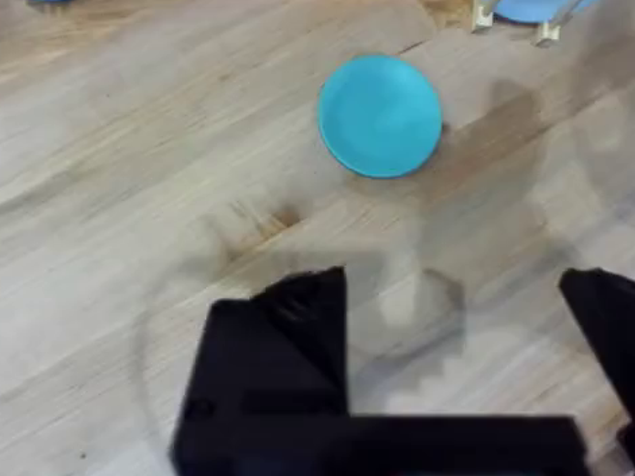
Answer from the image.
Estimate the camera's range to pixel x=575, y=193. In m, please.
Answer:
Estimated at 0.464 m.
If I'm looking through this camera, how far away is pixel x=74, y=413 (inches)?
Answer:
I'd say 15.9 in.
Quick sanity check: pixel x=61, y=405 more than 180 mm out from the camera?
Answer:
yes
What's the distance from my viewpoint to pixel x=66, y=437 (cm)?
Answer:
40.2 cm.
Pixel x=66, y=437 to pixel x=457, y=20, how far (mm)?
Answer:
That's roughly 507 mm.
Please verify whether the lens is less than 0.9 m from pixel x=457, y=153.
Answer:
yes
